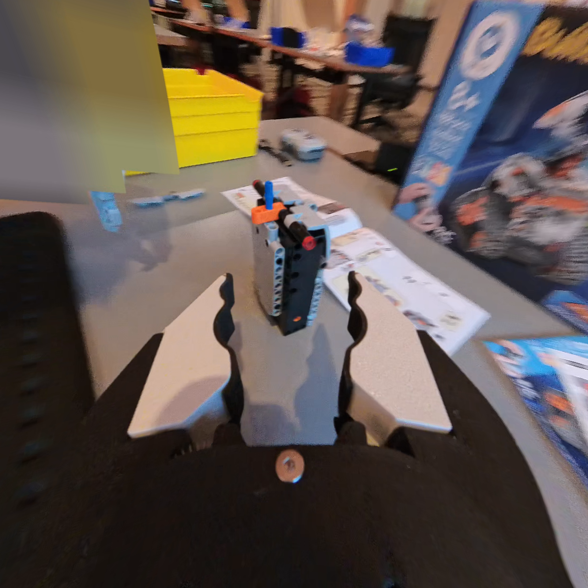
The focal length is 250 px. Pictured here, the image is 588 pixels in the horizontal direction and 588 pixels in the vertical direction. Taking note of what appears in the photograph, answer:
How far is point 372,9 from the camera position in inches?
178.19

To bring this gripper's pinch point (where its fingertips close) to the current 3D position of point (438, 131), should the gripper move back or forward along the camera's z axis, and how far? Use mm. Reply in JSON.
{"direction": "forward", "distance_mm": 143}

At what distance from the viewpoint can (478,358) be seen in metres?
0.227

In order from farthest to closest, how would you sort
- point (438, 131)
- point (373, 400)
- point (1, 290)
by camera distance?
point (438, 131), point (1, 290), point (373, 400)

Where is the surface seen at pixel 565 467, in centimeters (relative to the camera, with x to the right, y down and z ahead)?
(19.0, 12.1, 17.2)

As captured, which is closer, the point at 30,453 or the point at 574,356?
the point at 30,453

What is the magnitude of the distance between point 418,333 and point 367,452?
0.052m

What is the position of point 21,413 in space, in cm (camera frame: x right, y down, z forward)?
(-16.5, 7.2, 14.9)

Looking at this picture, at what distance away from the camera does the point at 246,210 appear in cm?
35.6

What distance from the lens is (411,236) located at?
0.355 metres

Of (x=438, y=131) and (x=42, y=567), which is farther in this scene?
(x=438, y=131)

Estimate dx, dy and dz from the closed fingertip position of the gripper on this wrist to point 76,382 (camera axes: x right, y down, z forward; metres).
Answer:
(-0.149, 0.075, 0.017)

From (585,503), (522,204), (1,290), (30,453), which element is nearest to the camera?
(30,453)

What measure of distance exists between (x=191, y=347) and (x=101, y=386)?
6.09 inches

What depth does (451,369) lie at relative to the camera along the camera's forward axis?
7.5 centimetres

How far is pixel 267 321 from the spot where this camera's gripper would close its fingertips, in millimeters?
93

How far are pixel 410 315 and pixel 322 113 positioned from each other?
429.0 centimetres

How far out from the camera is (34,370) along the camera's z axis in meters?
0.166

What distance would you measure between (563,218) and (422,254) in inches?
5.05

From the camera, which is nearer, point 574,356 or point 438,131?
point 574,356

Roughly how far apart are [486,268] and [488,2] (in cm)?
25.6

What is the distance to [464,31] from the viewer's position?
0.245 m

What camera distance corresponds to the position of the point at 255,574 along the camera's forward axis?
0.124ft

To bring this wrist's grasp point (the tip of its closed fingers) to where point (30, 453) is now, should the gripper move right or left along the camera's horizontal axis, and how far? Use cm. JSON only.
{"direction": "left", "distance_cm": 14.5}

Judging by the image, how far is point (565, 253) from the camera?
0.797 feet

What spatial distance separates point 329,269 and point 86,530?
0.257 metres

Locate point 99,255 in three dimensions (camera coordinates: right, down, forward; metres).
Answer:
(-0.214, -0.042, 0.272)
